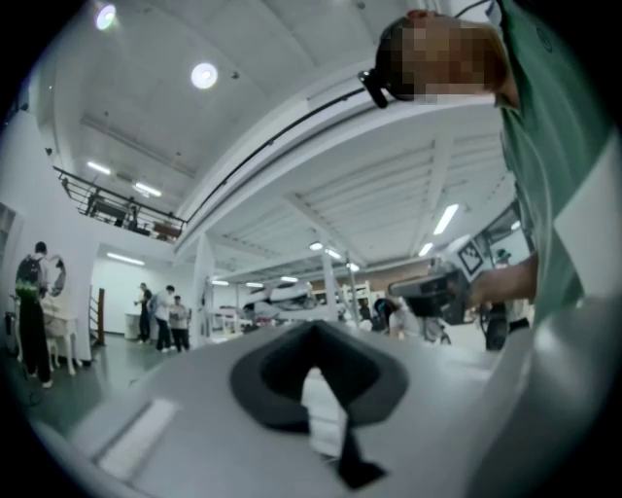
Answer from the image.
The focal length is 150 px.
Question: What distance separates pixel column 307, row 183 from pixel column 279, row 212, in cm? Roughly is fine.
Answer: ~76 centimeters

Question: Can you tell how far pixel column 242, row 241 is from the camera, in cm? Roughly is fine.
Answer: ~321 centimeters

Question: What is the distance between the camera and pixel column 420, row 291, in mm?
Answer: ~218 millimeters

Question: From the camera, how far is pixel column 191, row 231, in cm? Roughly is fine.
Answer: ~252 centimeters

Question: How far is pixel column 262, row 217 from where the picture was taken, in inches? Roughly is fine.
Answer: ~95 inches

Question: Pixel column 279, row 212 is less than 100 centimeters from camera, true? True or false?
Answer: False

